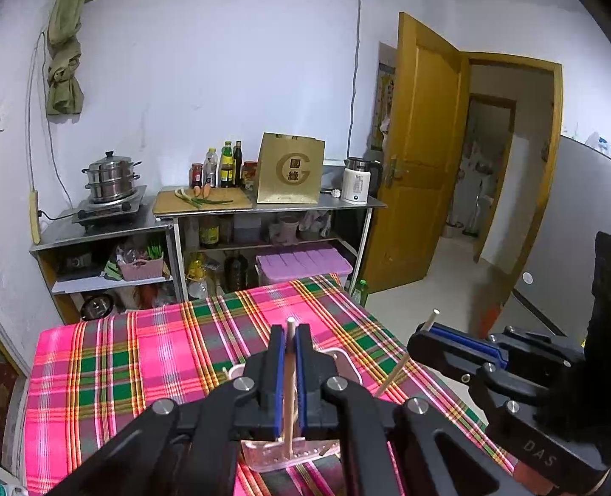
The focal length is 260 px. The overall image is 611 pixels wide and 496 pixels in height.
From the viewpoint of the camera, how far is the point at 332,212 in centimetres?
173.2

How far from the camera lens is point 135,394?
31.8 cm

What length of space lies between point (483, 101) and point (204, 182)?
10.796 ft

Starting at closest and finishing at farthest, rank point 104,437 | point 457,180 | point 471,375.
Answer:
point 471,375 < point 104,437 < point 457,180

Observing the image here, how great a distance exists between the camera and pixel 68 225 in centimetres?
86.2

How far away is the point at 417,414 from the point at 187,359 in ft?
1.51

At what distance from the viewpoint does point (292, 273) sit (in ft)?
4.65

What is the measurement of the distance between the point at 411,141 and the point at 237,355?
4.979ft

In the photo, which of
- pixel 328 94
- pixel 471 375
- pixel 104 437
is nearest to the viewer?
pixel 471 375

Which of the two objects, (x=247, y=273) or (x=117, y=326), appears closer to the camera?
(x=117, y=326)

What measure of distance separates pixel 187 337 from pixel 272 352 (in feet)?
1.49

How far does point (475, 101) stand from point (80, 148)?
13.341 ft

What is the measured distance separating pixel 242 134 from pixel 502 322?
5.605 feet

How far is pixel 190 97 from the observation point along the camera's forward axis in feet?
3.79

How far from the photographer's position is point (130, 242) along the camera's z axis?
1.00m

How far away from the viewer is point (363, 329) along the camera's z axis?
1.811 feet

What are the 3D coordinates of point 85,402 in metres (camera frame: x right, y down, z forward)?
(-0.373, 0.259, 0.263)

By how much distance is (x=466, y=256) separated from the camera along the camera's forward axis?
110.38 inches

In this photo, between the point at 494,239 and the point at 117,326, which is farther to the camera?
the point at 494,239

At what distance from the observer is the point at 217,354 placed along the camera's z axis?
441mm

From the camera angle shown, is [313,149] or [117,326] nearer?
[117,326]

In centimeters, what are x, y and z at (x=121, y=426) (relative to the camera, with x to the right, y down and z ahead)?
(-28.2, 27.4, 25.6)

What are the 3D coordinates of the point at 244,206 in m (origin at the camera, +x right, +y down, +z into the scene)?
(-0.264, -0.182, 1.116)
